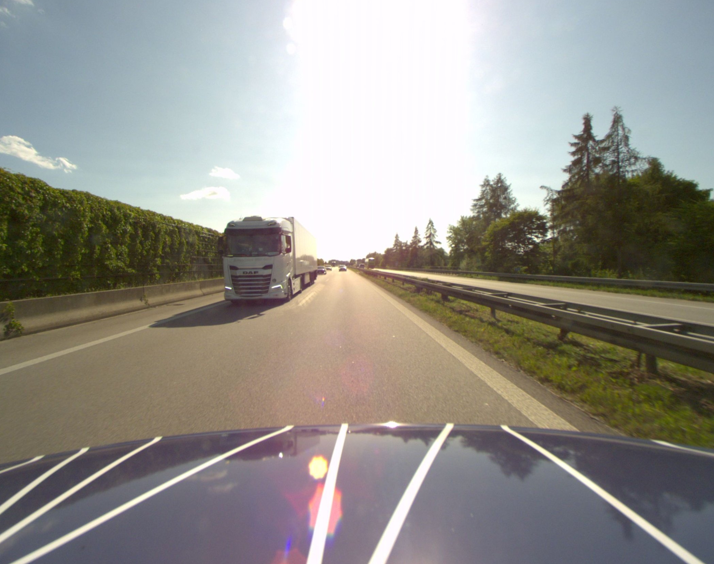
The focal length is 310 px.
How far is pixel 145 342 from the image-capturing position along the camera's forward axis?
7.13 metres

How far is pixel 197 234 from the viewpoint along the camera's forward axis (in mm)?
20241

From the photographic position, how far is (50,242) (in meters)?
9.89

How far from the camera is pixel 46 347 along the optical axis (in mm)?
6954

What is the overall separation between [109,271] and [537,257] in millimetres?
34533

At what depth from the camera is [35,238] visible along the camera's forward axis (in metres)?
9.39

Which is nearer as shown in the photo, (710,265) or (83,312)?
(83,312)

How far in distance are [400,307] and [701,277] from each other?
17656mm

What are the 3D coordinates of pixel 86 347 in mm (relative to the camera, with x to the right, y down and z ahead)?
(-6083, 1465, 6803)

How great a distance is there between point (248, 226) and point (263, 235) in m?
0.79

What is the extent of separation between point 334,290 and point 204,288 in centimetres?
768

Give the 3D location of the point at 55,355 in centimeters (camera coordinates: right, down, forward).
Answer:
(-626, 151, 626)

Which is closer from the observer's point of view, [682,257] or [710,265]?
[710,265]

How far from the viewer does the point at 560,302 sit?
15.9m

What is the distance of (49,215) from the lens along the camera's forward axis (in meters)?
9.69

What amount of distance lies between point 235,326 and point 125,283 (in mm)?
8896

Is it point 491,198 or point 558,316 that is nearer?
point 558,316

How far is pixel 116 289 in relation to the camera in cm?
1341

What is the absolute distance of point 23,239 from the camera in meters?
8.96

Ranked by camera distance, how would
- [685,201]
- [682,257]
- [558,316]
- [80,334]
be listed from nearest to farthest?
1. [80,334]
2. [558,316]
3. [682,257]
4. [685,201]

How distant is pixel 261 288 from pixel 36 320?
20.9ft

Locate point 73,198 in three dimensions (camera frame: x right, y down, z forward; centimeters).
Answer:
(-1024, -300, 1069)

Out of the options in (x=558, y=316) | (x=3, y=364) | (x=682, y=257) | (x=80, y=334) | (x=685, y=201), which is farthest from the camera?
(x=685, y=201)
